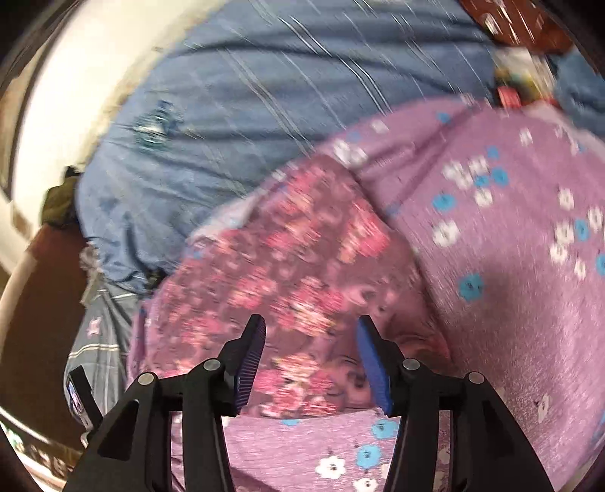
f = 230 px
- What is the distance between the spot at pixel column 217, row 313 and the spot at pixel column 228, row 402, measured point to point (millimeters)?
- 230 millimeters
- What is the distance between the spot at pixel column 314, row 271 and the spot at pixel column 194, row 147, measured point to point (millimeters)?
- 353 millimeters
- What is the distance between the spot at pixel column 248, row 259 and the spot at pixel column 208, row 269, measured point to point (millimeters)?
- 123 millimeters
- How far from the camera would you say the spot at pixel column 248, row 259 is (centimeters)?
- 29.6 centimeters
